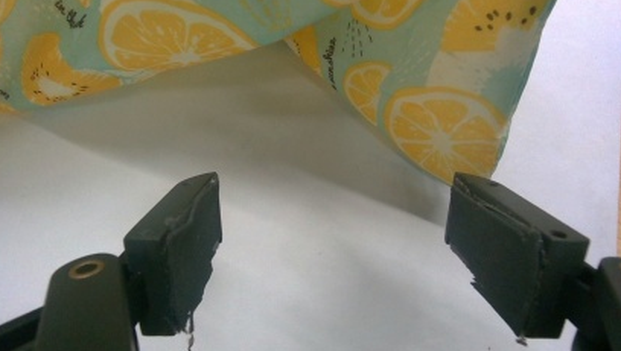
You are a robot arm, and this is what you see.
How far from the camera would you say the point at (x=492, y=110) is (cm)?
10.8 cm
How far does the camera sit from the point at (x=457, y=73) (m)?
0.107 m
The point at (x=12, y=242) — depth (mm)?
133 mm
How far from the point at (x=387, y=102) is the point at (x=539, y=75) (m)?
0.129 m
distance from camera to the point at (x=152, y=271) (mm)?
66 mm
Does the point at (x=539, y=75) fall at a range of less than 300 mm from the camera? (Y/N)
Y
